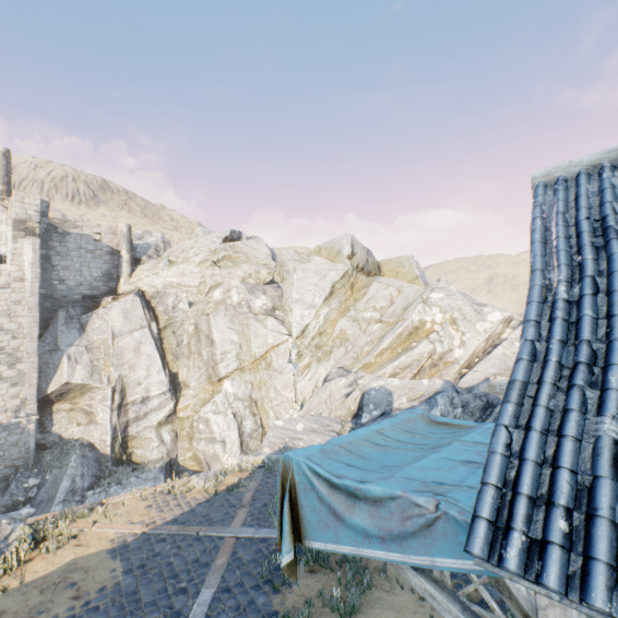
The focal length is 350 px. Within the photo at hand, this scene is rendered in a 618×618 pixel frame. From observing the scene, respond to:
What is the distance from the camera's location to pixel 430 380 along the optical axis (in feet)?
52.3

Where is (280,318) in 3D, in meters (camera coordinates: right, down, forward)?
(-2.14, 0.65, 25.37)

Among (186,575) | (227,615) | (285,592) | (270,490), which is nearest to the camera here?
(227,615)

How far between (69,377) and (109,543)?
762 inches

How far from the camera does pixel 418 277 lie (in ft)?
99.2

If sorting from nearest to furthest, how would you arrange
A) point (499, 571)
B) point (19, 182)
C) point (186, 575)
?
point (499, 571)
point (186, 575)
point (19, 182)

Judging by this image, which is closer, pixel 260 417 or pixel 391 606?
pixel 391 606

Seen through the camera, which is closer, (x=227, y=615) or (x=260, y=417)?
(x=227, y=615)

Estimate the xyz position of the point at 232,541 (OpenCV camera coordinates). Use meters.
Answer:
(-1.80, 5.37, 8.28)

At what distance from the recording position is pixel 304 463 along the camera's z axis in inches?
181

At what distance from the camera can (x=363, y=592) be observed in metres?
6.48

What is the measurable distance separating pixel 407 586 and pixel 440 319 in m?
14.4

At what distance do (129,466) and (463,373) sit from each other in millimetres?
20689

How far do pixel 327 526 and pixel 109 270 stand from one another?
1198 inches

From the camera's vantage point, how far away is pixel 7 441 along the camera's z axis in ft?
70.9

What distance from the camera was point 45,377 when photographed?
23.9 meters

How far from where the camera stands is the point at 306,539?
457 centimetres

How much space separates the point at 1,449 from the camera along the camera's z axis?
69.9 feet

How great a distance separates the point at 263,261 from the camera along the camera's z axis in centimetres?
3164

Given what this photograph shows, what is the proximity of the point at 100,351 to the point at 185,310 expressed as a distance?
6.72 metres

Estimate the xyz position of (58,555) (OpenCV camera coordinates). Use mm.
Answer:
(-5707, 5584, 8010)

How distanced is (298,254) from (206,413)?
48.0 feet

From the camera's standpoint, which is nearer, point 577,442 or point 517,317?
point 577,442
